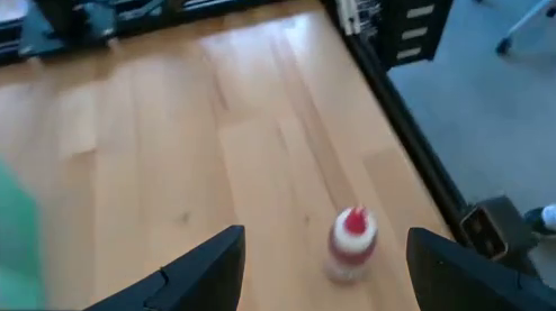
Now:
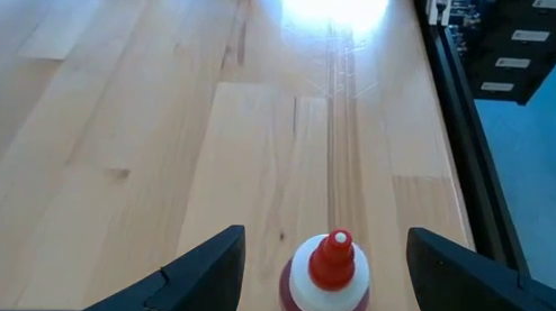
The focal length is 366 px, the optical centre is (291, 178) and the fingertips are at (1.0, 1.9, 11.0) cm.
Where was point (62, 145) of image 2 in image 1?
[132, 212]
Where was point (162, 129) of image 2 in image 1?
[196, 177]
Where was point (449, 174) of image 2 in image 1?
[396, 145]
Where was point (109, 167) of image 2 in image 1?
[175, 215]
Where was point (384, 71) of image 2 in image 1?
[328, 82]
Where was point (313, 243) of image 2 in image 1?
[343, 215]
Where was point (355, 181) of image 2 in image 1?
[338, 169]
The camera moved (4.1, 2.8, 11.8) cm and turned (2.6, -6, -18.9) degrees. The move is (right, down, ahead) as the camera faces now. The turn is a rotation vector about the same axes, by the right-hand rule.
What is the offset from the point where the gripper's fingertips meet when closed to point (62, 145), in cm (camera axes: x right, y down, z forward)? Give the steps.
In image 1: (132, 212)
Lens distortion: small
With the camera's turn undone = (132, 212) rotated by (-2.6, 6, 18.9) degrees = (170, 182)
Disparity in x = 170 - 62 = 108 px
Pixels from centre = 170 - 291 = -121 px
Depth = (focal length * move right - pixels from centre * move ahead) / disparity = (366 * 4.1 - (-121) * 11.8) / 108 = (1500.6 - (-1427.8)) / 108 = 2928.4 / 108 = 27.1 cm
Right of the camera ~ -17.2 cm
Down from the camera ~ -2.5 cm
Offset = (right, down, depth) - fingertips = (-17.2, -2.5, 27.1) - (1.0, 1.9, 11.0) = (-18.2, -4.4, 16.1) cm
Would closing now pinch that exact spot? no
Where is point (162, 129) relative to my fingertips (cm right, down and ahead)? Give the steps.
In image 1: (196, 177)
Lens distortion: small
With the camera's turn undone = (196, 177) rotated by (-2.6, 6, 18.9) degrees = (238, 169)
Disparity in x = 238 - 162 = 76 px
Pixels from centre = 238 - 291 = -53 px
Depth = (focal length * move right - pixels from centre * move ahead) / disparity = (366 * 4.1 - (-53) * 11.8) / 76 = (1500.6 - (-625.4)) / 76 = 2126 / 76 = 28.0 cm
Right of the camera = (x - centre x) * depth / focal length = (162 - 291) * 28.0 / 366 = -9.9 cm
Down from the camera = (y - centre y) * depth / focal length = (129 - 178) * 28.0 / 366 = -3.7 cm
Offset = (right, down, depth) - fingertips = (-9.9, -3.7, 28.0) - (1.0, 1.9, 11.0) = (-10.9, -5.6, 17.0) cm
Would closing now pinch that exact spot? no
